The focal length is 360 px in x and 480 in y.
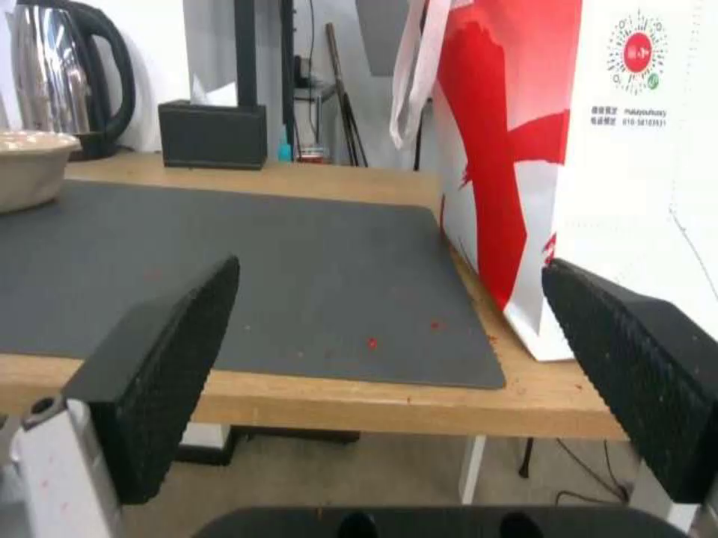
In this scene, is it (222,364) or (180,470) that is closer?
(222,364)

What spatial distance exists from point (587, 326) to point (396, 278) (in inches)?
12.94

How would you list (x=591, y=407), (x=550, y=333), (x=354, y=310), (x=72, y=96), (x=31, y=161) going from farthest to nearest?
1. (x=72, y=96)
2. (x=31, y=161)
3. (x=354, y=310)
4. (x=550, y=333)
5. (x=591, y=407)

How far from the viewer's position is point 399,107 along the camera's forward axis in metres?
0.42

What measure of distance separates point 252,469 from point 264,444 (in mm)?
91

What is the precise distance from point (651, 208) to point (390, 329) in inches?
8.74

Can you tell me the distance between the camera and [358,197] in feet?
2.25

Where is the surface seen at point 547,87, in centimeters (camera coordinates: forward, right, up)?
(28.2, 14.2, 10.6)

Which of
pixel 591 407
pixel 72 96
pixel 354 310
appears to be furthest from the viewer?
pixel 72 96

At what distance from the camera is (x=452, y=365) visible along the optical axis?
0.31 meters

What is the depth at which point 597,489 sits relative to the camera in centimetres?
127.8

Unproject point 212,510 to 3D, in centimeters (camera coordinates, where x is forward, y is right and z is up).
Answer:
(107.6, -44.4, -53.2)

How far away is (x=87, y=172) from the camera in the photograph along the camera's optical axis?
2.264ft

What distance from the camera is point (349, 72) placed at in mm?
2826

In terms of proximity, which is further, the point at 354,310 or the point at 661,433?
the point at 354,310

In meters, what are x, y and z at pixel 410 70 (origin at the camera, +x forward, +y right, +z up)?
(0.408, 0.053, 0.166)

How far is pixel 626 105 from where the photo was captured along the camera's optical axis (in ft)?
0.90

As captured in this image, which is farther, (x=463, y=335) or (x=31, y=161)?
(x=31, y=161)

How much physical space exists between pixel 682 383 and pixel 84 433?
0.364 ft

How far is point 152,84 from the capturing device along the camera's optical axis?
0.84 m

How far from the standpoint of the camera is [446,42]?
0.34 metres

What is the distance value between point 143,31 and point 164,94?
10.2cm

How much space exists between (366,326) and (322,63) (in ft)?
8.90
